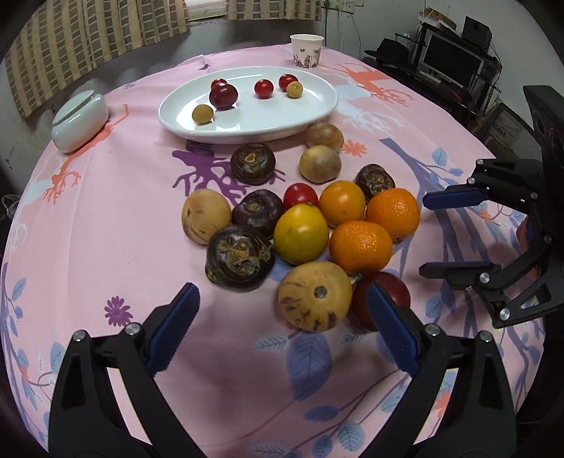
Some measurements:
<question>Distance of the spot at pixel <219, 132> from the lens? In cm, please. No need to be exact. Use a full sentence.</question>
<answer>The range from the camera to the spot at pixel <219, 132> is 19 cm.</answer>
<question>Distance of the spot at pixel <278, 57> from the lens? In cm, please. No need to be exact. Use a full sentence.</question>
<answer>The range from the camera to the spot at pixel <278, 57> is 44 cm.</answer>
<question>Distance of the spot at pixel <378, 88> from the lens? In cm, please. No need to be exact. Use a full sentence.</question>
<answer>The range from the camera to the spot at pixel <378, 88> is 35 cm.</answer>
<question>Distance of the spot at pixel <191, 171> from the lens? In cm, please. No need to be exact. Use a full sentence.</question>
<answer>The range from the camera to the spot at pixel <191, 171> is 20 cm.</answer>
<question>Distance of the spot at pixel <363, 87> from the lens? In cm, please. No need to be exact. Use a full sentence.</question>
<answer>The range from the camera to the spot at pixel <363, 87> is 35 cm.</answer>
